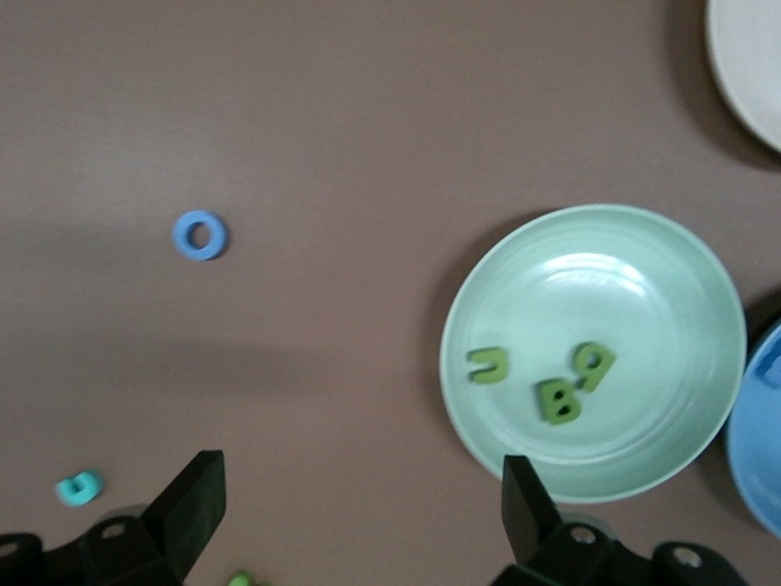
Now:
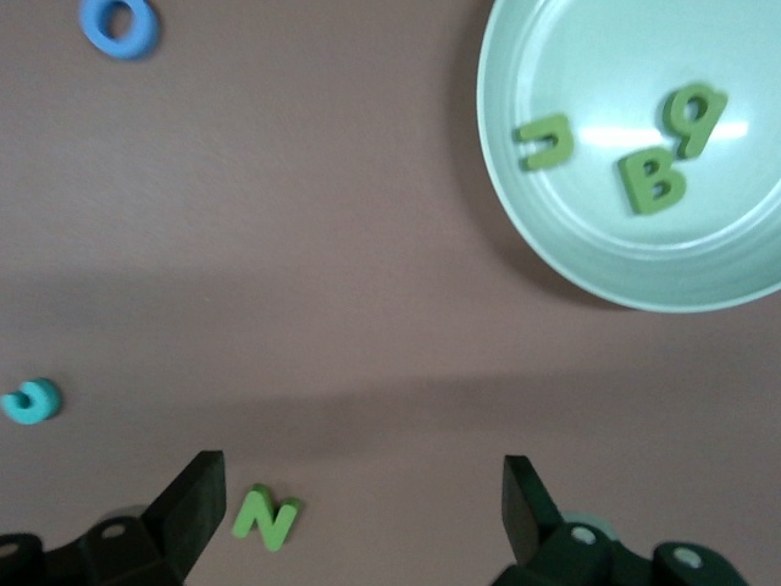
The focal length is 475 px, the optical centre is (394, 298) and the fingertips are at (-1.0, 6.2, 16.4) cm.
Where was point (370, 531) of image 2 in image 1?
out of view
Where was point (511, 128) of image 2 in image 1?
[467, 351]
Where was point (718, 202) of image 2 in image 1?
[603, 424]
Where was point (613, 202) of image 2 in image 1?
[529, 410]
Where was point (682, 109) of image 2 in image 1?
[585, 358]
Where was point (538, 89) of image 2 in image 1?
[490, 328]
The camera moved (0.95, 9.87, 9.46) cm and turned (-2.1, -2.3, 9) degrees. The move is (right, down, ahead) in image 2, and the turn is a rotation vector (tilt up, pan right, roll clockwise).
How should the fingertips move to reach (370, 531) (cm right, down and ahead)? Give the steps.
Same point in image 1: out of view, so can't triangulate
Estimated depth ≈ 27.4 cm
Right of the camera ≈ -1.4 cm
Down from the camera ≈ 13.6 cm
Offset = (right, down, depth) − fingertips = (-1.4, 13.6, 27.4) − (-1.0, 6.2, 16.4) = (-0.4, 7.4, 11.0) cm
Between the fingers? no
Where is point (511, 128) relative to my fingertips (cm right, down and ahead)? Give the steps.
Same point in image 1: (467, 351)
Lens distortion: small
Corrected for the turn = (467, 351) rotated by (2.1, 2.3, -9) degrees = (492, 320)
Shift in y = 320 − 128 = 192 px
Pixels from centre = 320 − 298 = 22 px
Depth = (focal length × move down − pixels from centre × move ahead) / shift = (475 × 9.87 − 22 × 9.46) / 192 = (4688.25 − 208.12) / 192 = 4480.13 / 192 = 23.3 cm
Right of the camera = (x − centre x) × depth / focal length = (511 − 394) × 23.3 / 475 = 5.7 cm
Down from the camera = (y − centre y) × depth / focal length = (128 − 298) × 23.3 / 475 = -8.3 cm
Offset = (right, down, depth) − fingertips = (5.7, -8.3, 23.3) − (-1.0, 6.2, 16.4) = (6.7, -14.5, 6.9) cm
Between the fingers? no
